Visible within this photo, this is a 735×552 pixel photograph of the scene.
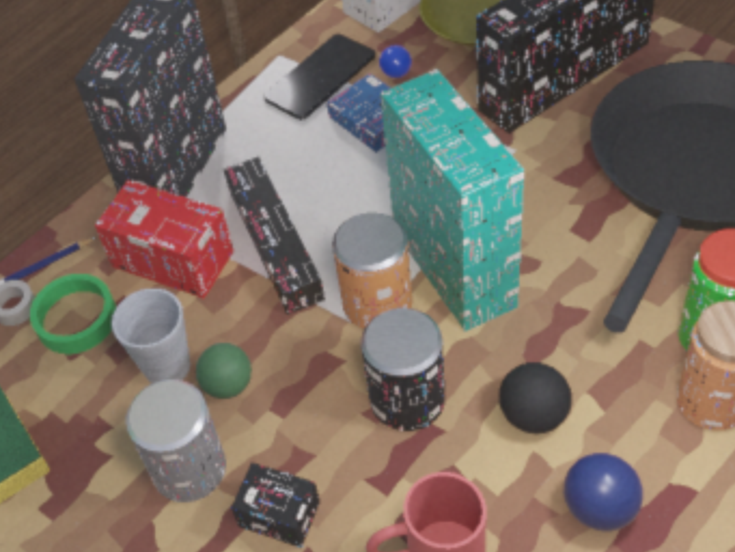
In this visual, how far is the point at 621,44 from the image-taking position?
1329mm

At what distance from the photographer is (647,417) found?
106.2 cm

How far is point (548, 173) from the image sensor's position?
125.5 centimetres

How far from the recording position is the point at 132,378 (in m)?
1.13

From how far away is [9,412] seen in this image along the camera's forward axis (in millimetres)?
1071

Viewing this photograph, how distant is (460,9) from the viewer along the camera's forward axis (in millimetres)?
1434

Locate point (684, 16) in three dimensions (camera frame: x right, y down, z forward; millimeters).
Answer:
(675, -558, 2399)

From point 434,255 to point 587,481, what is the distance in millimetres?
278

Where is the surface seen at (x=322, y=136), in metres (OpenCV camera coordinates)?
(-0.055, -0.169, 1.319)

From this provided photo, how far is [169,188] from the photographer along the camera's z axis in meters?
1.23

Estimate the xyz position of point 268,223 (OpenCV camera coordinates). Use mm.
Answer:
(-109, -58, 1191)

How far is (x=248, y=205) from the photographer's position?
1208 millimetres

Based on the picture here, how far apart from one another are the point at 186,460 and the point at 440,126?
0.39 m

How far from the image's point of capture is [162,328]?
1.12 metres
